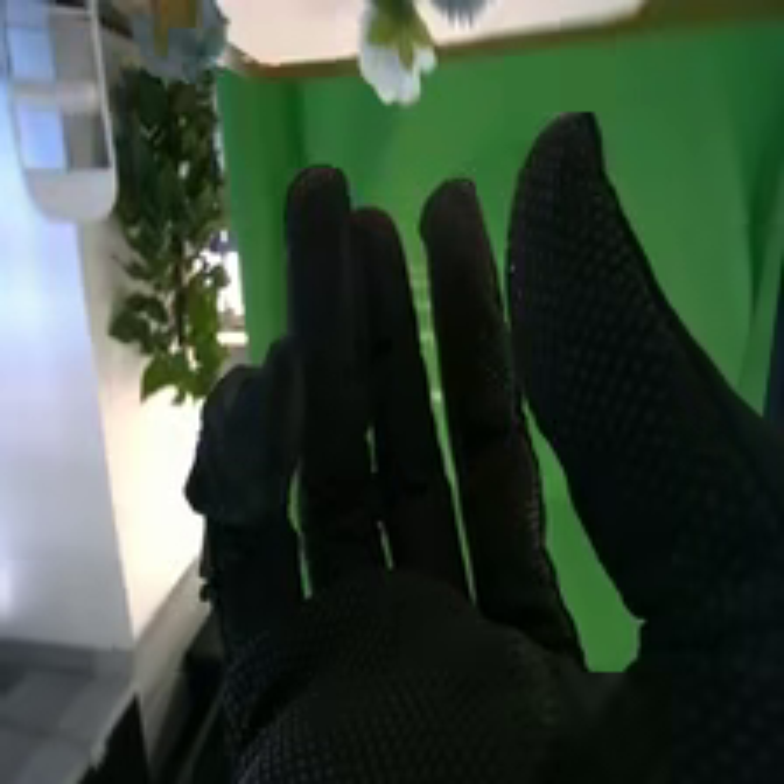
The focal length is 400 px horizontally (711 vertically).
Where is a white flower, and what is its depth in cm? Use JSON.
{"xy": [397, 50], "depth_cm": 22.4}
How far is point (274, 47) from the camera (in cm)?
30.8
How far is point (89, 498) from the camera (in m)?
2.475
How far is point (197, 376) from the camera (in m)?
2.690
